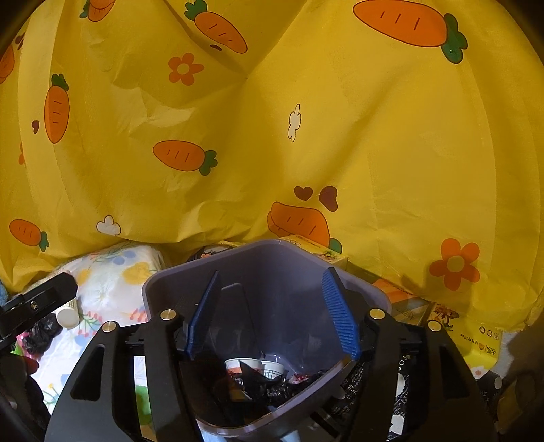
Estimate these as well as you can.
[request] Work out how far the point at column 366, row 241 is from the camera's viewpoint.
a. 337 mm b. 588 mm c. 193 mm
[reply] a
[request] What depth does the camera see the point at column 281, row 268 at?
a. 345 mm b. 170 mm c. 1416 mm d. 699 mm
[reply] a
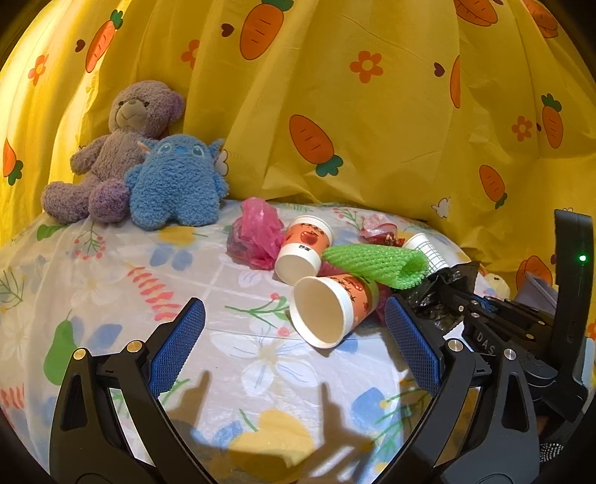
[request] Work out how far the point at column 289, row 413 is from the camera's viewpoint.
a. 207 mm b. 143 mm c. 98 mm
[reply] b
[request] What depth does the camera see the point at column 389, row 229 at?
a. 404 mm b. 783 mm
[reply] a
